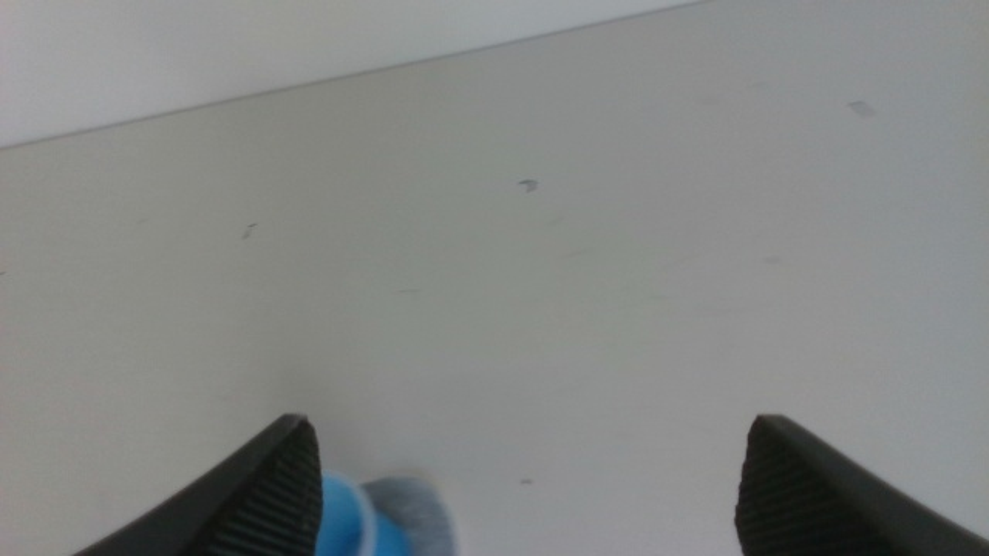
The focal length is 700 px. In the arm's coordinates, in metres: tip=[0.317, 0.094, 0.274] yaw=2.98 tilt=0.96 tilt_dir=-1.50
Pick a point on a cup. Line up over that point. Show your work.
Cup: at (342, 518)
Spot straight below the gripper: below the picture
Error right in the picture ≈ -0.158 m
Error up in the picture ≈ 0.054 m
Picture right, in the arm's axes = (cos(yaw), sin(yaw)) = (cos(2.98), sin(2.98)) = (-0.987, 0.161)
Picture up, in the arm's axes = (-sin(yaw), cos(yaw)) = (-0.161, -0.987)
Move = error right * picture right + error up * picture up = -0.158 * (-0.987, 0.161) + 0.054 * (-0.161, -0.987) = (0.147, -0.079) m
Target = tip + move = (0.317, 0.094) + (0.147, -0.079) = (0.464, 0.015) m
Distance to move = sqrt(0.147^2 + (-0.079)^2) = 0.167 m
Lined up before the move (within 0.02 m)? 0.167 >= 0.02, so no
